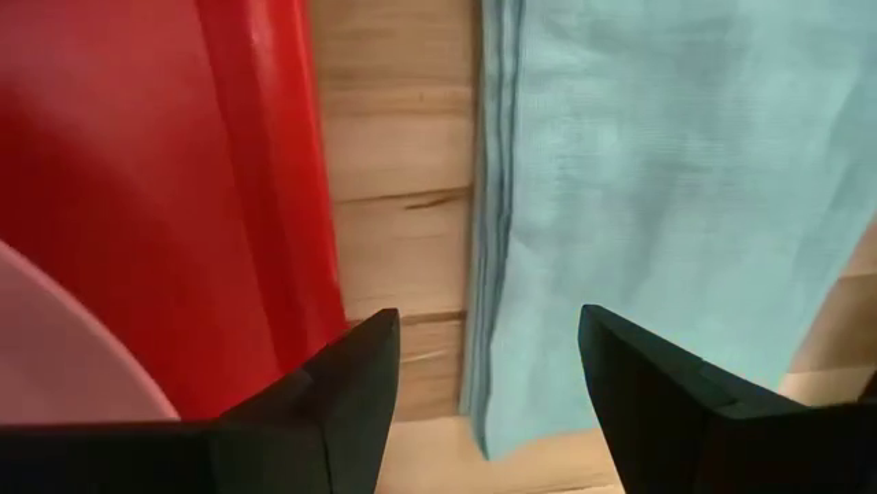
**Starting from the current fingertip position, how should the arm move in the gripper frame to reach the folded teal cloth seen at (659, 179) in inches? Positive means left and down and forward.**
[-1.8, -1.2, 0.9]

